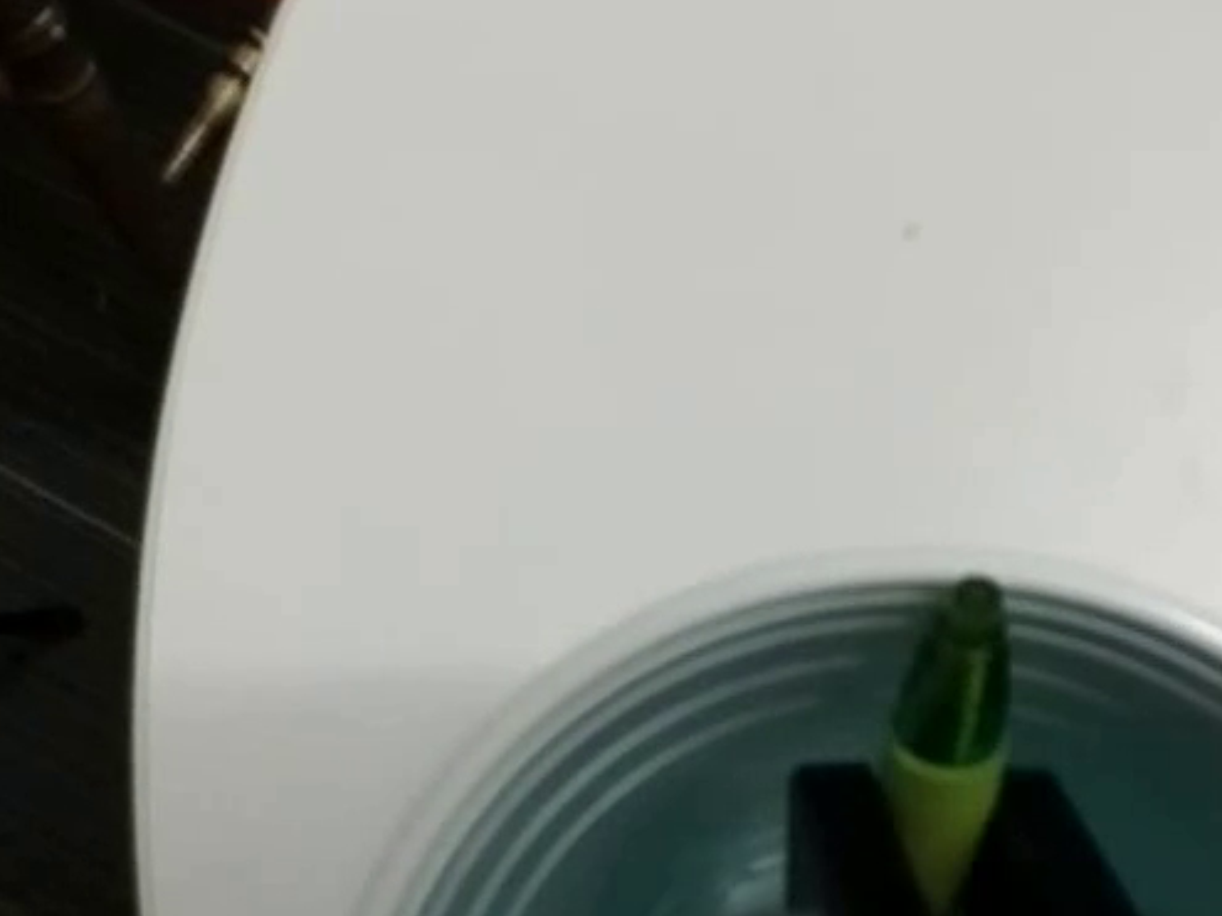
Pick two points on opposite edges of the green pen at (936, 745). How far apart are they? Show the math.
Physical size ≈ 1.0 cm
Opposite edges: (889, 736), (1005, 760)
Size in the image = √((1005 - 889)² + (760 - 736)²) = 118 px
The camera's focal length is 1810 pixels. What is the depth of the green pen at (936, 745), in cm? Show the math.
Depth = focal length × physical size / size in the image = 1810 × 1.0 / 118 = 15.3 cm
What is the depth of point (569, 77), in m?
0.279
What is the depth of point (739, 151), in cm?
27.5
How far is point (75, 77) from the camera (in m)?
0.765
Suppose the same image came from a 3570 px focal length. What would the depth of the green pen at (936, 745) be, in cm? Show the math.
Depth = focal length × physical size / size in the image = 3570 × 1.0 / 118 = 30.3 cm
